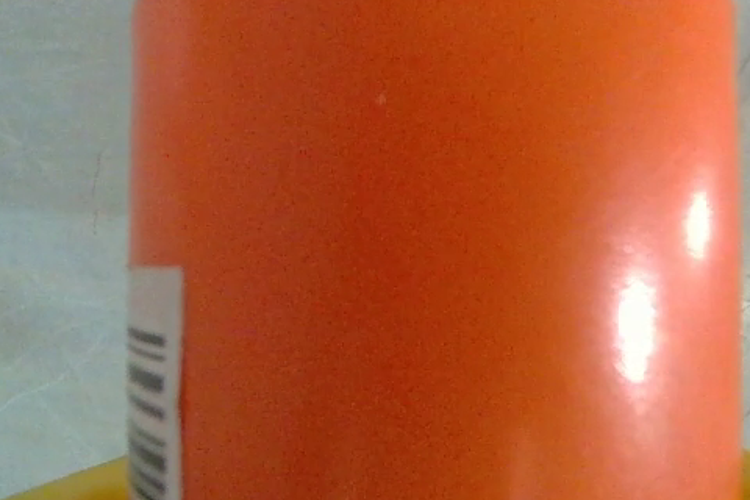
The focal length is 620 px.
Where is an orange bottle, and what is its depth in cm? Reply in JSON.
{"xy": [446, 233], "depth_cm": 4.4}
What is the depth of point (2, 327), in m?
0.136
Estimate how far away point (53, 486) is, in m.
0.068
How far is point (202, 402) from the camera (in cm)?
4.8
